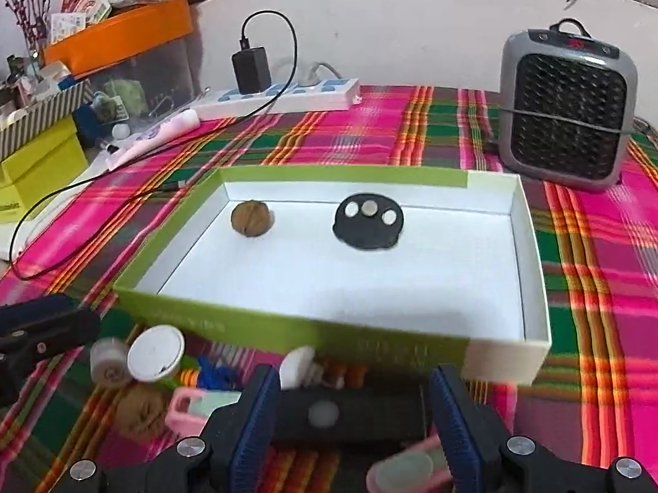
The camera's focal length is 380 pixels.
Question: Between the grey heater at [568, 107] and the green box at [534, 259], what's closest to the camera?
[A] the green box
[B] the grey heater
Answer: A

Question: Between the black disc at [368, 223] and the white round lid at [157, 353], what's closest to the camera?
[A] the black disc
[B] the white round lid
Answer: B

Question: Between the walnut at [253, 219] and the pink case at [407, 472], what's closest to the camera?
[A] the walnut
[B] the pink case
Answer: B

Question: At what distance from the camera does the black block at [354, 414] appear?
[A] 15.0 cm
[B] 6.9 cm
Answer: A

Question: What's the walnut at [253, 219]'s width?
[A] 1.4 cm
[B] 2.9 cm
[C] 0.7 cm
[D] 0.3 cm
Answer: B

